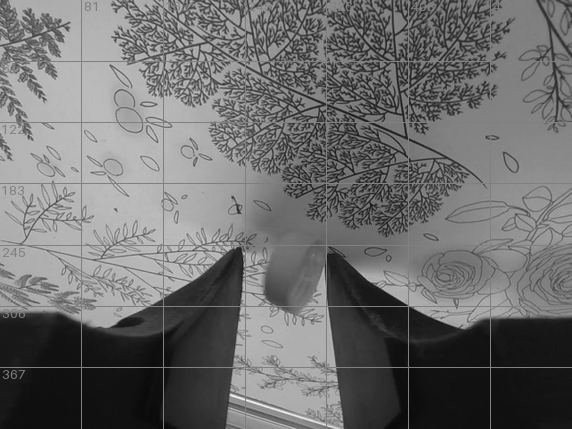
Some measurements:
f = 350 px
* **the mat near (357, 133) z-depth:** 11.9 cm.
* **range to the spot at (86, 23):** 11.6 cm.
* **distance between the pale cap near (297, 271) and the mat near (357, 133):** 5.6 cm.
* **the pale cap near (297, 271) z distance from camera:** 13.6 cm.
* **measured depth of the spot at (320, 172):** 13.0 cm.
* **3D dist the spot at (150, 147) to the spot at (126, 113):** 1.5 cm.
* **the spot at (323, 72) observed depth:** 11.1 cm.
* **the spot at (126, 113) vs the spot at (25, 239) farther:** The spot at (25, 239).
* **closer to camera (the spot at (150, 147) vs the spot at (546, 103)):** The spot at (546, 103).
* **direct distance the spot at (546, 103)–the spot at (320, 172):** 7.2 cm.
